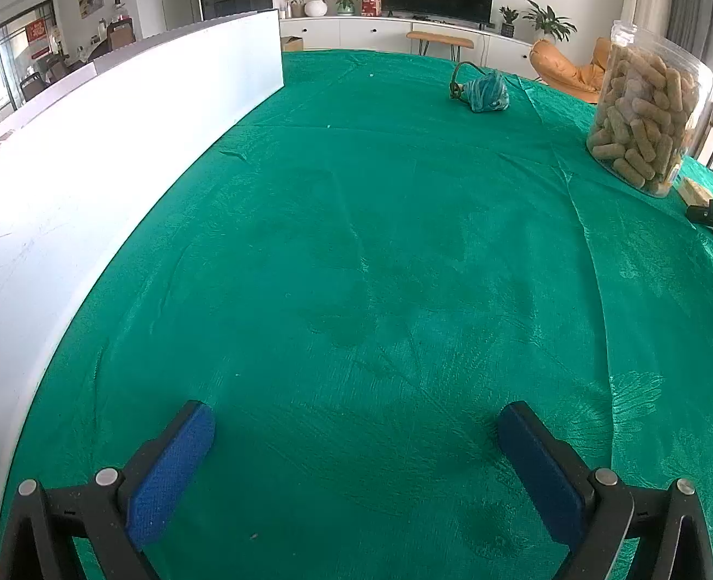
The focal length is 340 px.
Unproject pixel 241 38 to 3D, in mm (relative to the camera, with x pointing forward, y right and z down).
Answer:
(224, -101, -225)

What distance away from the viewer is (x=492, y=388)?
0.382ft

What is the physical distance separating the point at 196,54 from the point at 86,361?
0.707 feet

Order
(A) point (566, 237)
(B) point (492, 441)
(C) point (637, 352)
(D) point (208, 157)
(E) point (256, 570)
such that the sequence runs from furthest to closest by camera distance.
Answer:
1. (D) point (208, 157)
2. (A) point (566, 237)
3. (C) point (637, 352)
4. (B) point (492, 441)
5. (E) point (256, 570)

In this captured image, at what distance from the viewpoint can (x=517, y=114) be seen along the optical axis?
0.981 feet

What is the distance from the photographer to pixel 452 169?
0.211m

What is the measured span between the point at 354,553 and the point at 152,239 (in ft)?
0.607

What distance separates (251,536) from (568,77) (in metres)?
2.057

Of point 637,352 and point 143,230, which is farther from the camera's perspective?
point 143,230

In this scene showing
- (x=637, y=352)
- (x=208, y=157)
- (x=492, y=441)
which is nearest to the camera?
(x=492, y=441)

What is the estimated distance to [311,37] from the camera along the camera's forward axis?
2191mm

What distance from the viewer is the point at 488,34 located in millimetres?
1780

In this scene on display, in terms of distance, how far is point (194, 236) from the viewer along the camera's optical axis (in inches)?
6.62

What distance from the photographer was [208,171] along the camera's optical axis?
21.2 centimetres

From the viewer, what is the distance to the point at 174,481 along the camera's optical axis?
0.072 m

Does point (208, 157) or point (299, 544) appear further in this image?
point (208, 157)

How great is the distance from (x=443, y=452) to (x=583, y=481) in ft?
0.171

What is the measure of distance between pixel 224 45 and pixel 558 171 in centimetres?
28.9

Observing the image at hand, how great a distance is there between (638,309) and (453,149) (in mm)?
170

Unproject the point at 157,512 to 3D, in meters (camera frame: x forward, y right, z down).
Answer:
(0.060, -0.050, 0.055)

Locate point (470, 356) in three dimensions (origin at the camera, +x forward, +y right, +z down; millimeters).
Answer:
(125, 45, 26)

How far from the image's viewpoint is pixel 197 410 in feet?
0.311

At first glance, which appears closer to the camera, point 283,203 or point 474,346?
point 474,346
